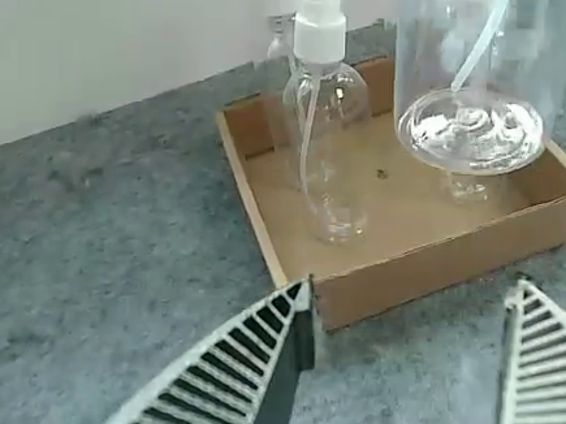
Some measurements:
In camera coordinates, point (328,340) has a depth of 27.9 cm.
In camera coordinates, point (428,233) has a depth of 31.1 cm.
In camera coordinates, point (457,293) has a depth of 28.3 cm.
